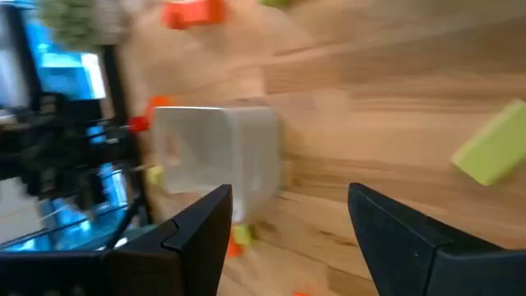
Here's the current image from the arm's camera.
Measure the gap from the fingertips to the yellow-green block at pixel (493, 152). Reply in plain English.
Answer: The separation between the fingertips and the yellow-green block at pixel (493, 152) measures 189 mm.
